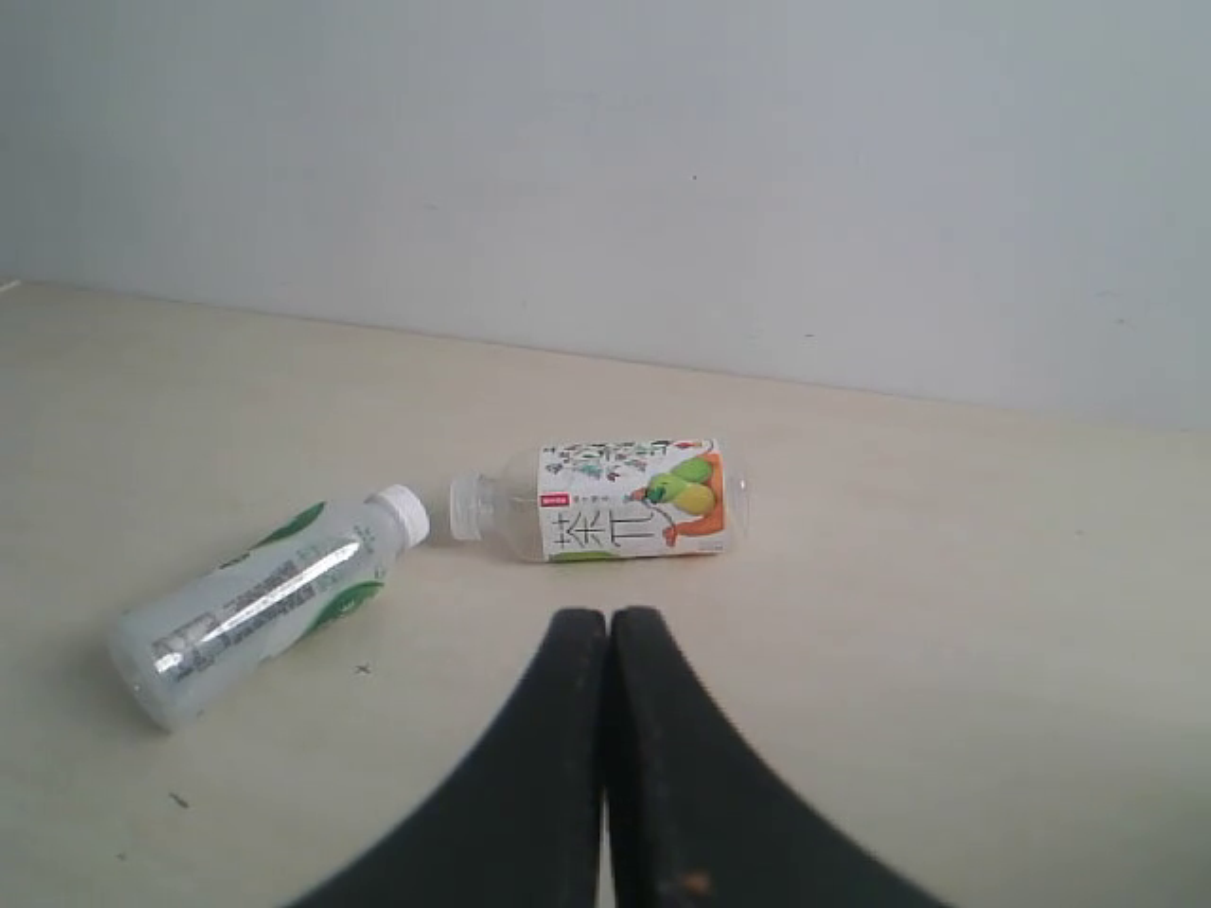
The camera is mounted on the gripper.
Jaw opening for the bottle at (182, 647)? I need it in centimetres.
5.5 cm.

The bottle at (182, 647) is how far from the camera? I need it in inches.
18.0 in.

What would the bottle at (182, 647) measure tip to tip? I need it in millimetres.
181 mm.

